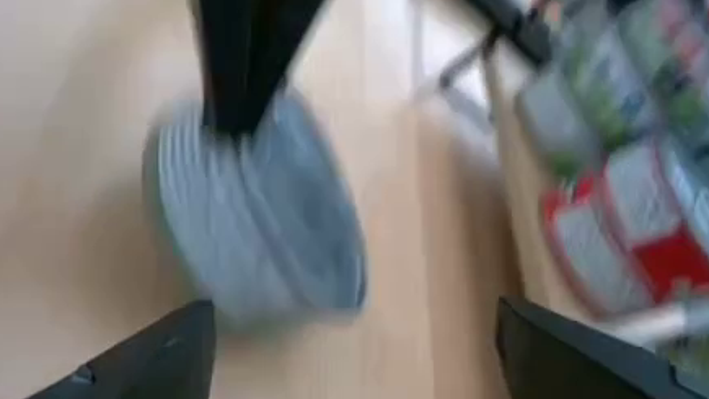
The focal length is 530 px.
<question>Depth to the surface at (x=538, y=207), please. I need it in centimetres.</question>
<answer>30.2 cm</answer>
<question>Looking at this photo, what's the depth of the surface at (x=139, y=315), in centimetres?</question>
<answer>15.7 cm</answer>
<question>Tell me: the surface at (x=328, y=126) or the tin at pixel (x=256, y=228), which is nearer the camera?</question>
<answer>the tin at pixel (x=256, y=228)</answer>
